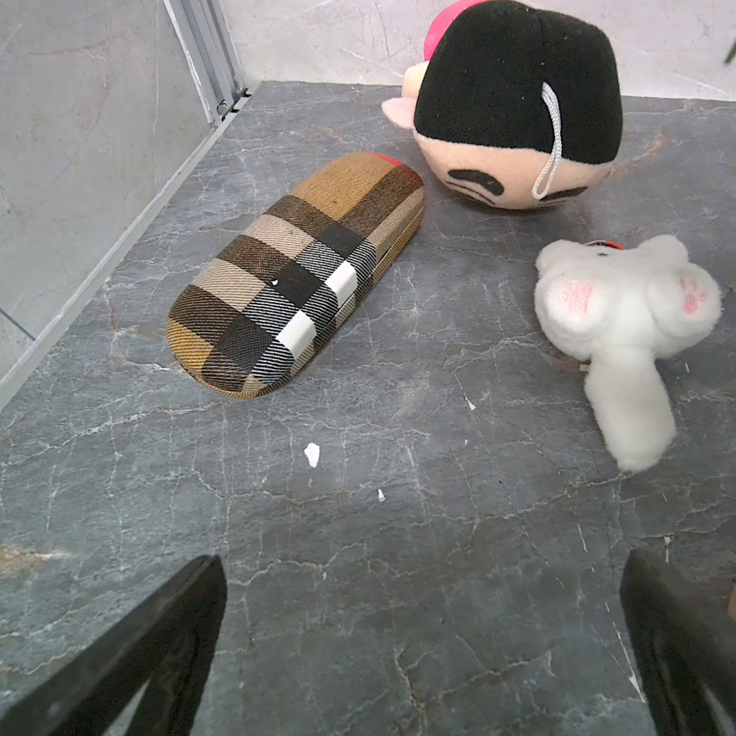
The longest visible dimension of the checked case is 0.155m.
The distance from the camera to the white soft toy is 0.167m.
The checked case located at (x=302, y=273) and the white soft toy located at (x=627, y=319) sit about 0.141m from each other.
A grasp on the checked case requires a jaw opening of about 0.063m.
